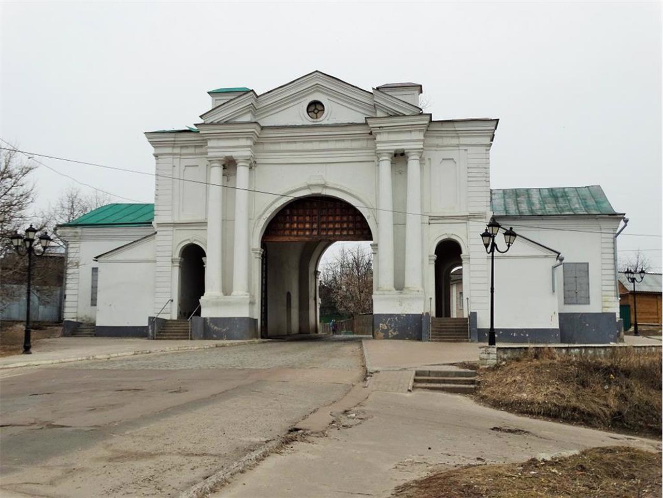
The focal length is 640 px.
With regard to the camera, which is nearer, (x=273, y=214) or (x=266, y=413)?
(x=266, y=413)

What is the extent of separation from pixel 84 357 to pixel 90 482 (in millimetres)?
12960

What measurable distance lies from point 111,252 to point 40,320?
1101 cm

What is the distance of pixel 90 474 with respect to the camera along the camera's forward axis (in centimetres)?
606

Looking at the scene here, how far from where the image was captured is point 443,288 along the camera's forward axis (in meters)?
37.4

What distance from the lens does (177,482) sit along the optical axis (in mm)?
5777

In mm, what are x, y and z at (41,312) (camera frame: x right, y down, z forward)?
(-17092, 3736, 37750)

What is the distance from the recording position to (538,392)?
11.5 m

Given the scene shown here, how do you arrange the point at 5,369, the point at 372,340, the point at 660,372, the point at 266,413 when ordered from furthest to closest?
1. the point at 372,340
2. the point at 5,369
3. the point at 660,372
4. the point at 266,413

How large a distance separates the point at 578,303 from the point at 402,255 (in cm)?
840

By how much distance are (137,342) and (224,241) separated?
6024 mm

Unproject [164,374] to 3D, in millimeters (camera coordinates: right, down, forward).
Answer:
(-3715, 2791, 14305)

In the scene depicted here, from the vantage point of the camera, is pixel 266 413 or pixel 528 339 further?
pixel 528 339

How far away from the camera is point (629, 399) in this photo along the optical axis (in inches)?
450

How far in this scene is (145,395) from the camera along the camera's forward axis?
11180 mm

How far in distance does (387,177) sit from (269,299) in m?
9.81

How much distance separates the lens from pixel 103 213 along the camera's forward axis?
35.2 metres

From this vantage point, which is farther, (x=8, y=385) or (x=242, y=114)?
(x=242, y=114)

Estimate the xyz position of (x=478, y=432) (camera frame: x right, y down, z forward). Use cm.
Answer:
(210, 261, 914)

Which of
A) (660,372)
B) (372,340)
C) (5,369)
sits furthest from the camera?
(372,340)

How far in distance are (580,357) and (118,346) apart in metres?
15.7

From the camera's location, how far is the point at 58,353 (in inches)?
770

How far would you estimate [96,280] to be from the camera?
105 ft
